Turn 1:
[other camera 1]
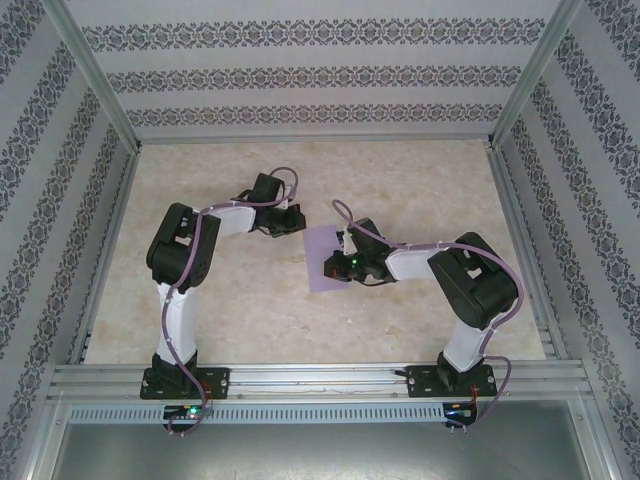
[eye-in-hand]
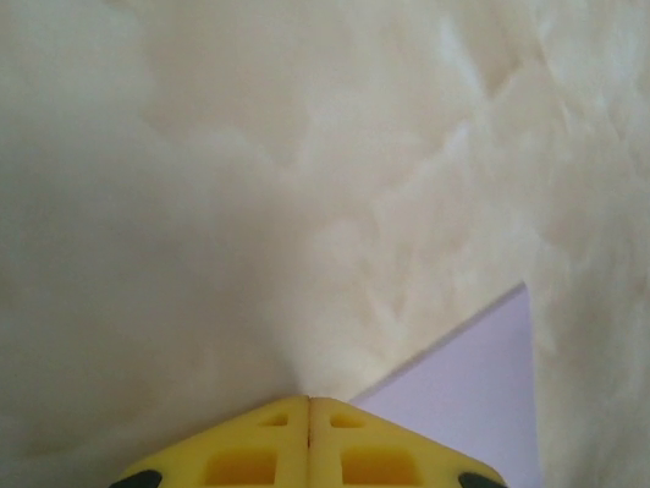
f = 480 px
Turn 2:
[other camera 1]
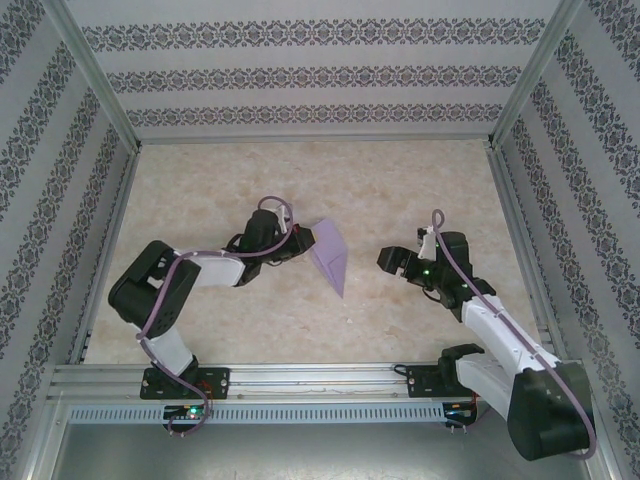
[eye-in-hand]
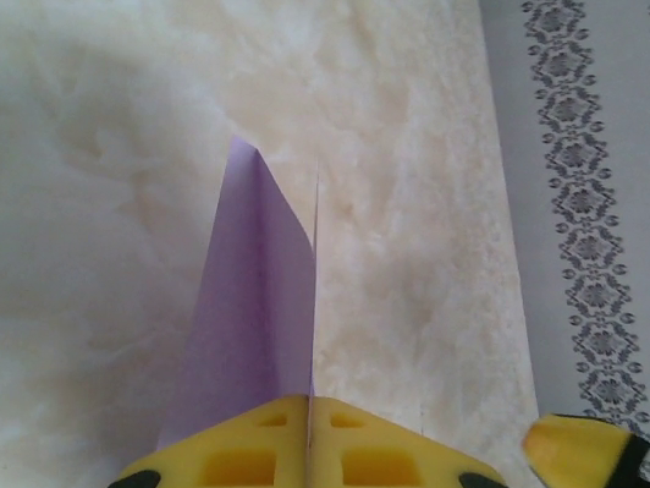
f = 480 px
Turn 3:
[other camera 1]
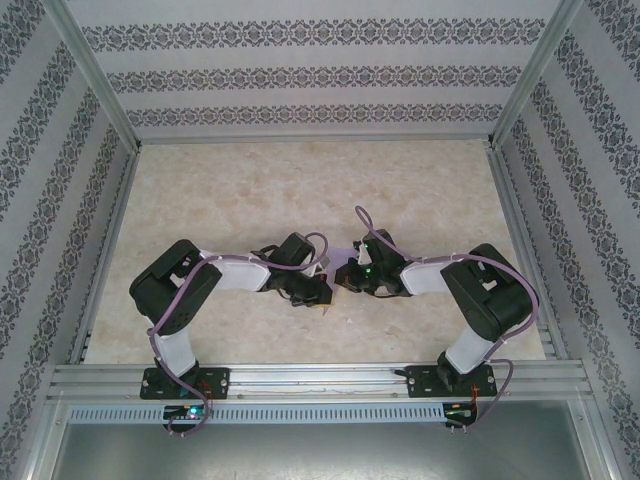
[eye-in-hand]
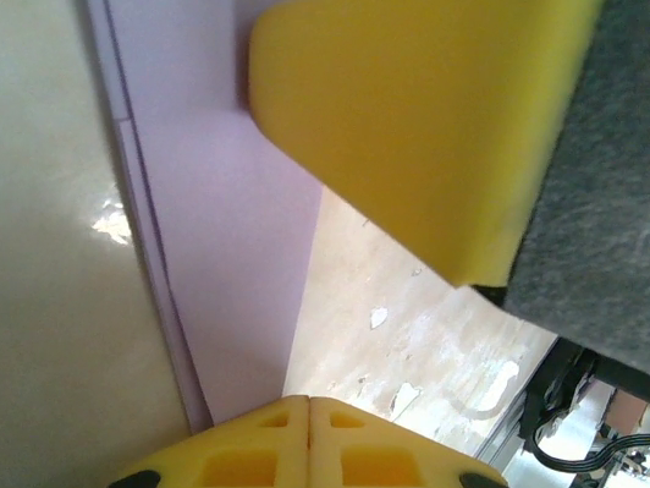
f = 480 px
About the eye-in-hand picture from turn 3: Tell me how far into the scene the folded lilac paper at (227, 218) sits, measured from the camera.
7.0 cm

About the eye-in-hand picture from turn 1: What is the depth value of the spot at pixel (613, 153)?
18.2 cm

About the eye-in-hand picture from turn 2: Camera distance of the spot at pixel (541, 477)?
27.6 cm

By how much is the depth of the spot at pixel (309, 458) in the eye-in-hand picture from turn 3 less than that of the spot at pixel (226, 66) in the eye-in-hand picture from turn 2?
13.4 cm

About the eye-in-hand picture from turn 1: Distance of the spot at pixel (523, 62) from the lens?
13.7 cm

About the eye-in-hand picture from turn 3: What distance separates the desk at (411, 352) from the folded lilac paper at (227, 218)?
8.5 cm

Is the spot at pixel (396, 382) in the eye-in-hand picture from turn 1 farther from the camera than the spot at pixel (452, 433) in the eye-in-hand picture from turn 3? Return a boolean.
false

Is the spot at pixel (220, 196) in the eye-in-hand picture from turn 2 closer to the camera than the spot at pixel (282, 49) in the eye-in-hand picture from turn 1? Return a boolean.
false

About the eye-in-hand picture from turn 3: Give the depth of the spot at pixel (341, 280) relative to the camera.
9.9 cm

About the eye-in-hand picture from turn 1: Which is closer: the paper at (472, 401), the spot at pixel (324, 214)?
the spot at pixel (324, 214)

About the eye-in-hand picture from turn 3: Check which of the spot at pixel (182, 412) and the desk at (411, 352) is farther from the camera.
the desk at (411, 352)

